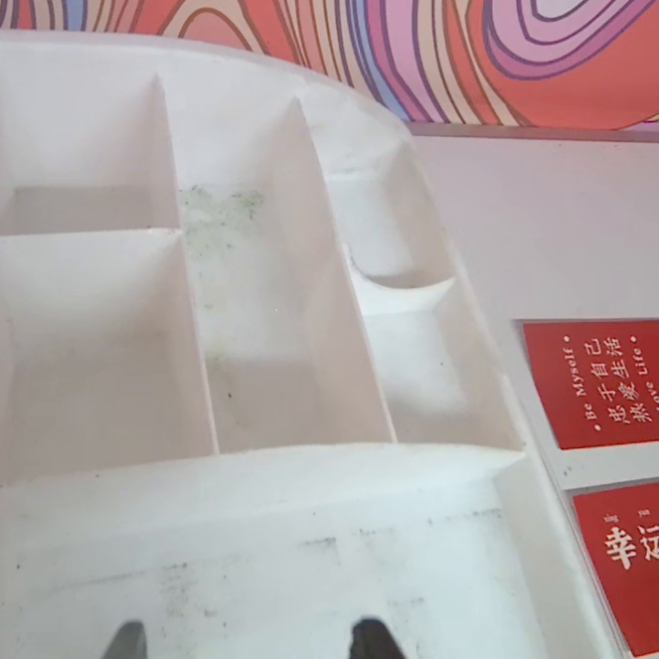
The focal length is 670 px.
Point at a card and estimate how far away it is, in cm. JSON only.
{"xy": [614, 378], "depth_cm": 51.7}
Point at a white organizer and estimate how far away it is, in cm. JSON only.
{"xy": [249, 241], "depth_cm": 25.0}
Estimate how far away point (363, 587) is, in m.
0.20
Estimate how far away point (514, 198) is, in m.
0.60
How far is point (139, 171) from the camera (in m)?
0.24
